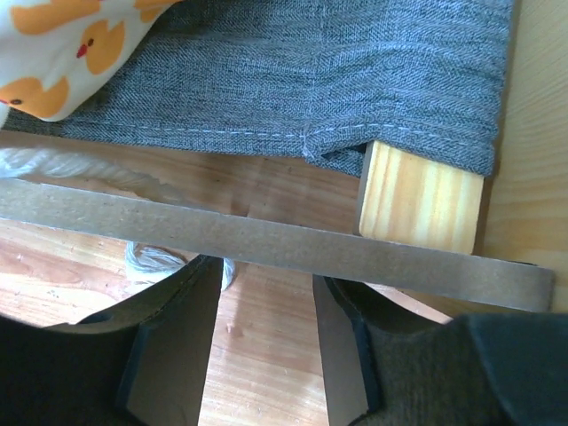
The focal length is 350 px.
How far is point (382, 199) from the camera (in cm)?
9.1
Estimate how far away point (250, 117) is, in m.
0.102
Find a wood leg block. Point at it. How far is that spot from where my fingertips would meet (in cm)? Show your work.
Where the fingertips would meet: at (266, 256), depth: about 14.9 cm
Wood leg block: at (422, 200), depth: about 9.1 cm
Ahead = object depth - fingertip depth = 9.1 - 14.9 = -5.8 cm
Right of the fingertips: about 4.3 cm
Down from the fingertips: about -2.2 cm
Total distance = sqrt(ahead^2 + right^2 + down^2) = sqrt((-5.8)^2 + 4.3^2 + (-2.2)^2) = 7.5 cm
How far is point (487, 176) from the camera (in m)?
0.090
